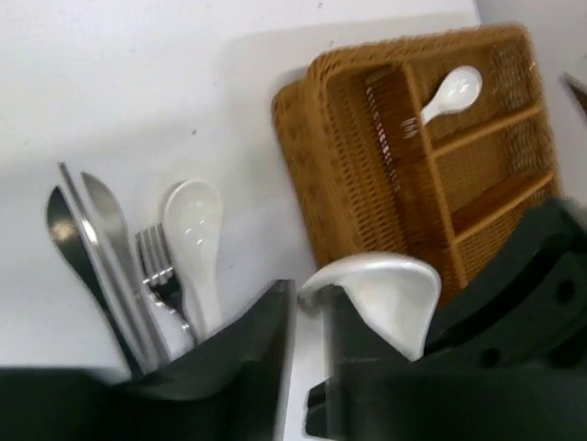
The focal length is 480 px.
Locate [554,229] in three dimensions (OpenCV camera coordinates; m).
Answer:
(0.091, 0.003, 0.159)

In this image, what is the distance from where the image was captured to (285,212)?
38.8 centimetres

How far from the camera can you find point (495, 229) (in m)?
0.585

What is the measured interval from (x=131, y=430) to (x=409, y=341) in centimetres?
14.4

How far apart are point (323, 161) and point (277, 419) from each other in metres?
0.240

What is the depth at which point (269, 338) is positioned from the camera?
98 mm

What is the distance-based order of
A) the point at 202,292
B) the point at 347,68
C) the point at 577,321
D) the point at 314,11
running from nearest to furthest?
the point at 577,321, the point at 202,292, the point at 347,68, the point at 314,11

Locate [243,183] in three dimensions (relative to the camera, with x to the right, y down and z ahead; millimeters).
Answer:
(-37, -28, 365)

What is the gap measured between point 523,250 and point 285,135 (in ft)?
0.799

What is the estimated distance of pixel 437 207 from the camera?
0.429 m

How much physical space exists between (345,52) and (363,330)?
0.295 meters

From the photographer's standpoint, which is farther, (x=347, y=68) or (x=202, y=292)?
(x=347, y=68)

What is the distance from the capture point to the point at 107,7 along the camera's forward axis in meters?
0.311

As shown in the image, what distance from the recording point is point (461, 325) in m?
0.172

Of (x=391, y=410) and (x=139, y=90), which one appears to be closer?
(x=391, y=410)

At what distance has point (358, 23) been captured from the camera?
0.464 meters

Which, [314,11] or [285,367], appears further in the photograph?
[314,11]

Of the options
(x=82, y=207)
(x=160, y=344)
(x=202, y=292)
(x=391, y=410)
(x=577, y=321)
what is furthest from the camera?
(x=202, y=292)

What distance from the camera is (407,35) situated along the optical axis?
51.5 cm

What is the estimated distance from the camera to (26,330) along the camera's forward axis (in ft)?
0.874

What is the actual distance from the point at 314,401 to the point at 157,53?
25.4 cm

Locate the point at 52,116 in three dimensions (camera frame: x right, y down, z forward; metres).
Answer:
(-0.139, -0.060, 0.285)

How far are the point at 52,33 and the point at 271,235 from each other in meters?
0.194
